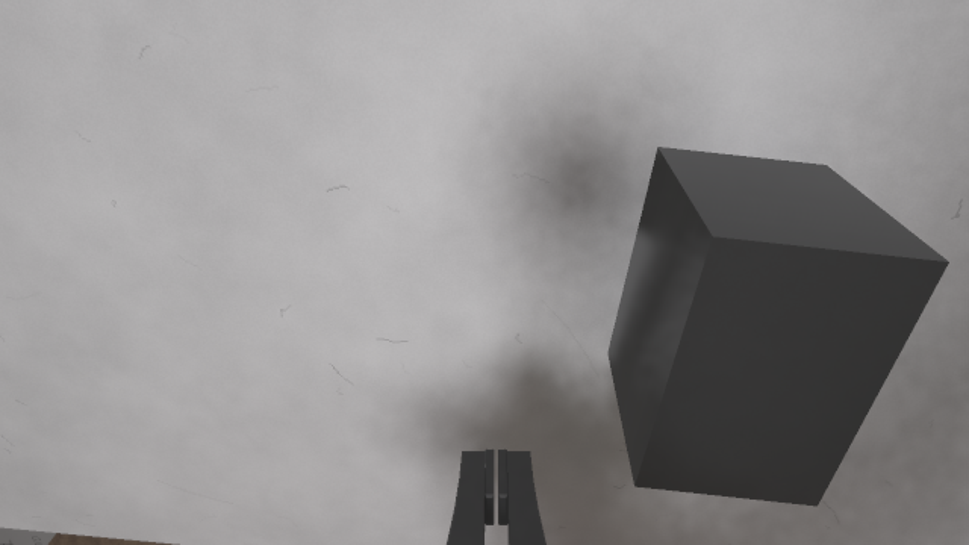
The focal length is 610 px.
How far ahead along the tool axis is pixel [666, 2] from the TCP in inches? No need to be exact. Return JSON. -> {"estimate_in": 4}
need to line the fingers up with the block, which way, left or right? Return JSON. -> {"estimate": "right"}
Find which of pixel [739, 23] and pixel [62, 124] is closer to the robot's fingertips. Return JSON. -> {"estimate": "pixel [739, 23]"}
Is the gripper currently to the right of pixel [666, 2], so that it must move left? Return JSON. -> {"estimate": false}
